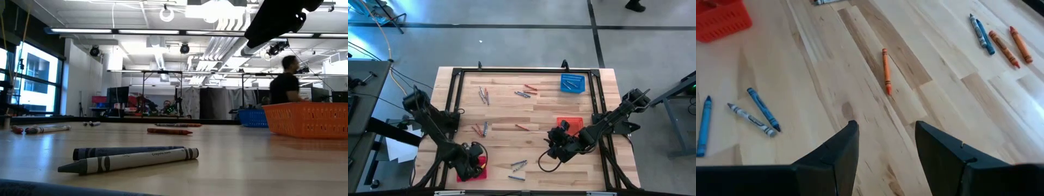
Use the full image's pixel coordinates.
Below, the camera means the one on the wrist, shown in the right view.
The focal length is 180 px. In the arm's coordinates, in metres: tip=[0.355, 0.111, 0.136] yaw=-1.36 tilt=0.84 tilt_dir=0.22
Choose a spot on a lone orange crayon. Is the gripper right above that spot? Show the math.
Lone orange crayon: pixel (886, 70)
Spot straight below the gripper: (882, 160)
Gap right in the picture ≈ 0.008 m
Gap up in the picture ≈ 0.144 m
Picture right, in the arm's axes = (cos(yaw), sin(yaw)) = (cos(-1.36), sin(-1.36)) = (0.209, -0.978)
Picture up, in the arm's axes = (-sin(yaw), cos(yaw)) = (0.978, 0.209)
Move = gap right × picture right + gap up × picture up = 0.008 × (0.209, -0.978) + 0.144 × (0.978, 0.209) = (0.143, 0.022) m
New position = tip + move = (0.355, 0.111) + (0.143, 0.022) = (0.498, 0.133) m
Distance to move = √(0.143² + 0.022²) = 0.145 m
Lined up (within 0.02 m)? 0.145 ≥ 0.02, so no
